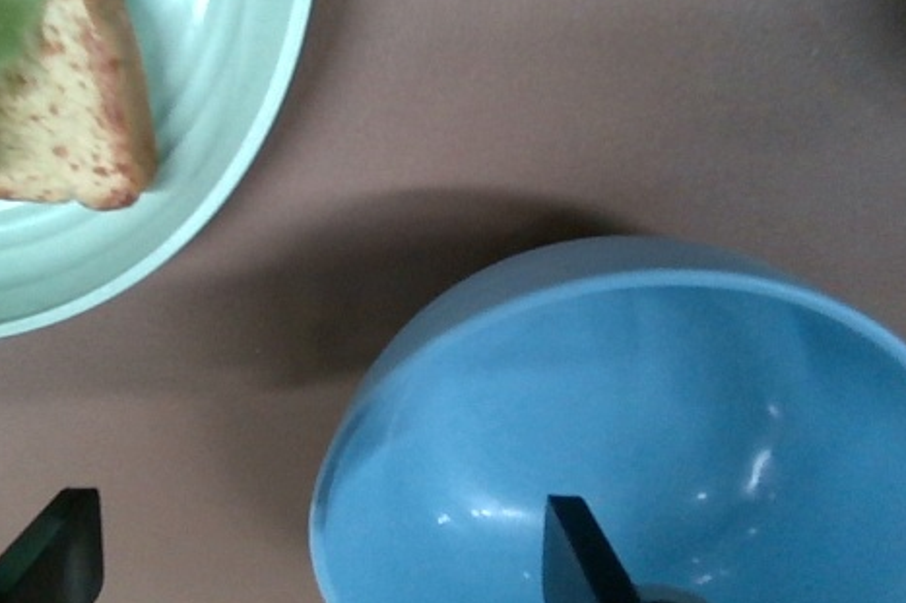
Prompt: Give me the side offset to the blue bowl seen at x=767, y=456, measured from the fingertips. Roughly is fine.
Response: Should be 11 cm to the right.

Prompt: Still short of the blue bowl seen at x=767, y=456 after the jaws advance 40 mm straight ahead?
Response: no

